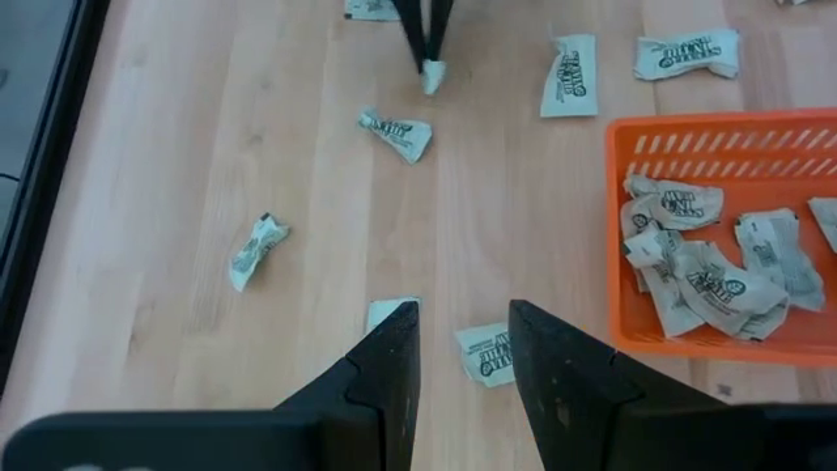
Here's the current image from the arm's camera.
Find the gripper-frame vertical offset from the pointing axis to the orange bin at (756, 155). In centimeters, please. A rough figure will do.

Up by 2 cm

need to line the fingers up with the orange bin, which way, left or right?

Right

What's the forward offset of the orange bin from the fingertips along the tool axis in centimeters? A rough figure will do.

12 cm

